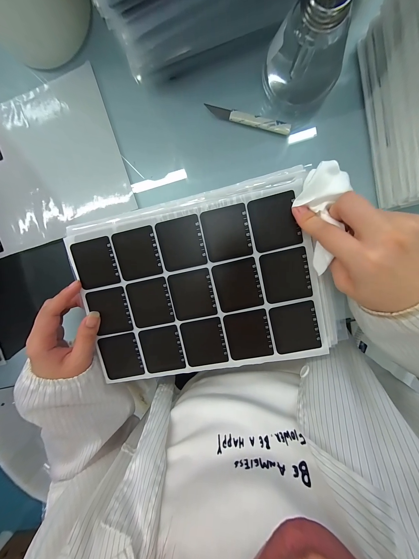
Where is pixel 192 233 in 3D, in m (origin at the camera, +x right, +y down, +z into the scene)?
(-0.018, -0.051, 0.215)

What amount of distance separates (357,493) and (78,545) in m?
0.242

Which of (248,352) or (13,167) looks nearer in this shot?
(248,352)

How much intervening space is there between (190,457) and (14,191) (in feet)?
1.357

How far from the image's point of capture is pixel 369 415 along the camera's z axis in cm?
19.8

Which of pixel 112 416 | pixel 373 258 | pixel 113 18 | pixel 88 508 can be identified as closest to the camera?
pixel 373 258

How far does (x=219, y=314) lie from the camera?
0.227 m

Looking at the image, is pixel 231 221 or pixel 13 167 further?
pixel 13 167

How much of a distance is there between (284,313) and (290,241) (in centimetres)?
8.1

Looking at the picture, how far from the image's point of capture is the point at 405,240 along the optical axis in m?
0.145

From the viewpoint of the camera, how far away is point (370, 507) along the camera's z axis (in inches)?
5.22

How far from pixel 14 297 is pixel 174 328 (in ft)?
1.088

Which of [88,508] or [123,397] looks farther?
[123,397]

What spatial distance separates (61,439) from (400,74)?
555mm

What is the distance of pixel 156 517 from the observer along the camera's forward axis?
17.1 centimetres

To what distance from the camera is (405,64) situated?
18.3cm

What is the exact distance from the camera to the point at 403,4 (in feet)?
0.569

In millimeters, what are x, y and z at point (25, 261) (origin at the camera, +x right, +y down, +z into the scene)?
(-335, -34, 356)

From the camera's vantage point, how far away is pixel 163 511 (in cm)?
17.4

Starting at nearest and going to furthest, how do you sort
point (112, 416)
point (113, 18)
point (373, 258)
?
point (373, 258), point (113, 18), point (112, 416)

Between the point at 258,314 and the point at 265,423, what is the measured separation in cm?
12.7

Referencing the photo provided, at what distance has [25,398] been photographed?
21.6 centimetres

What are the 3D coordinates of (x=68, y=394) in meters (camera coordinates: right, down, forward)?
(-0.160, 0.130, 0.221)
